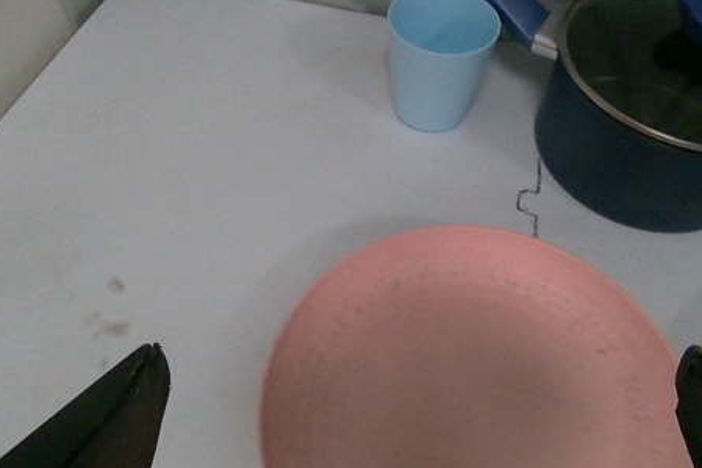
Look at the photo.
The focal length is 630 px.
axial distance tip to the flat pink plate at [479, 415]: 6.5 inches
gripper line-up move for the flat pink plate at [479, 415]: 2.4 inches to the right / 7.7 inches down
